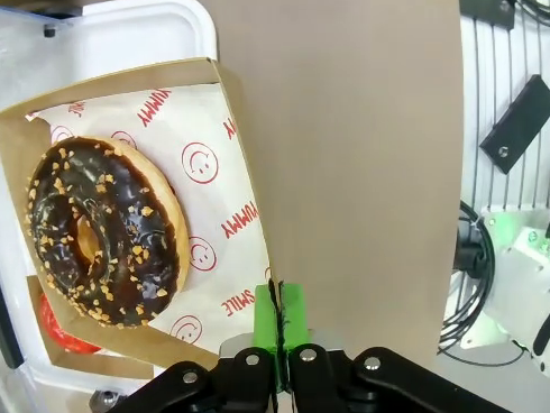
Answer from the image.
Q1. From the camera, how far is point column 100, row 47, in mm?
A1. roughly 350 mm

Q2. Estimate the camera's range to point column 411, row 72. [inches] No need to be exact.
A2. roughly 15 in

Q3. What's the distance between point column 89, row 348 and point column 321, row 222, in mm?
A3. roughly 292 mm

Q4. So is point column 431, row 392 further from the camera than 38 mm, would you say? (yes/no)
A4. yes

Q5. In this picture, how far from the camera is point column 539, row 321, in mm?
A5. roughly 426 mm

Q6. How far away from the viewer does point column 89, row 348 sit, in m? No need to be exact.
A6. roughly 0.41 m

